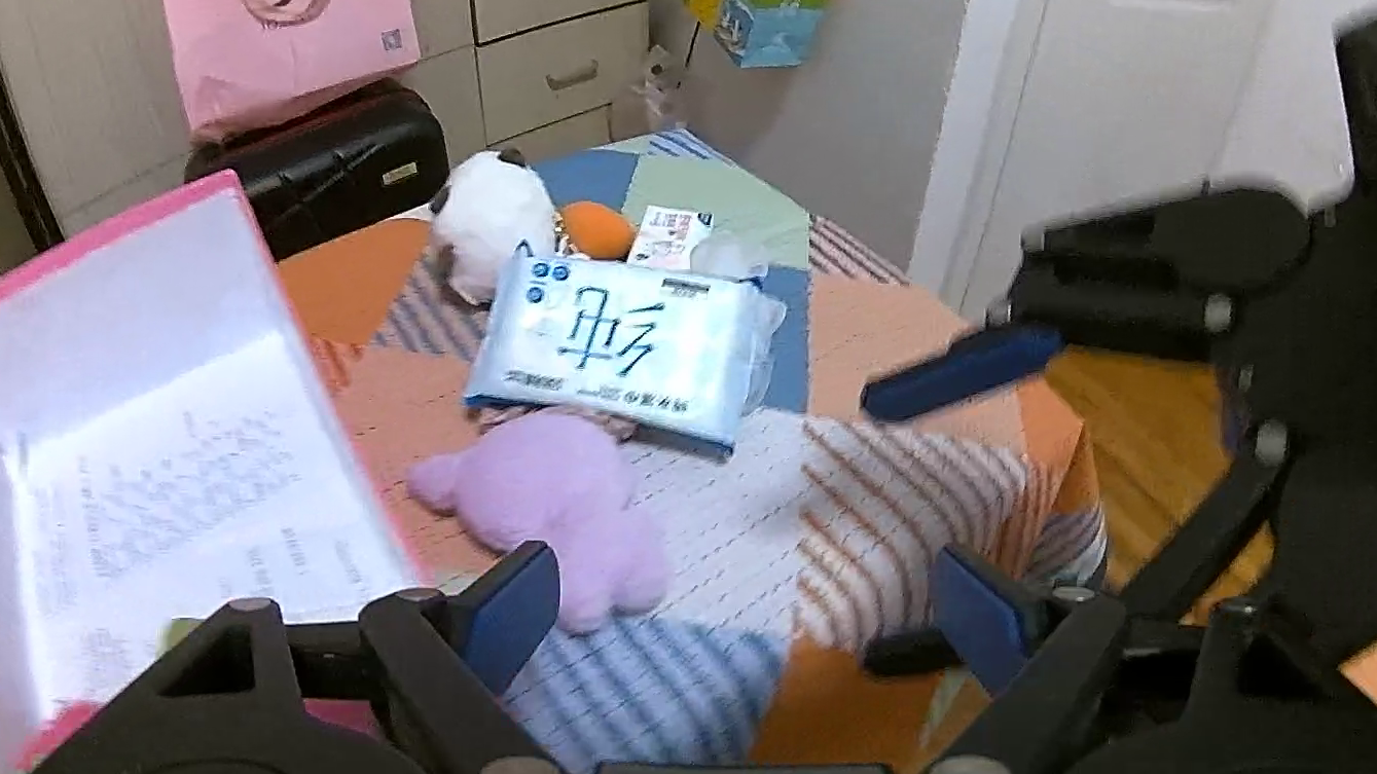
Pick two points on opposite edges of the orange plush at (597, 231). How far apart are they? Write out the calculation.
Actual span ≈ 4.5 cm
Endpoints: (559, 212), (629, 247)
Apparent span = √((629 - 559)² + (247 - 212)²) = 78 px
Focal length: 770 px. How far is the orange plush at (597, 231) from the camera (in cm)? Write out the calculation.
Depth = focal length · actual span / apparent span = 770 · 4.5 / 78 = 44.4 cm
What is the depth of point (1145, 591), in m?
0.125
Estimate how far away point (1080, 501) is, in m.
0.417
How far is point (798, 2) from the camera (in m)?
0.899
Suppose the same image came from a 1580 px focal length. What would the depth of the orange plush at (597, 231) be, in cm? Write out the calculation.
Depth = focal length · actual span / apparent span = 1580 · 4.5 / 78 = 91.2 cm
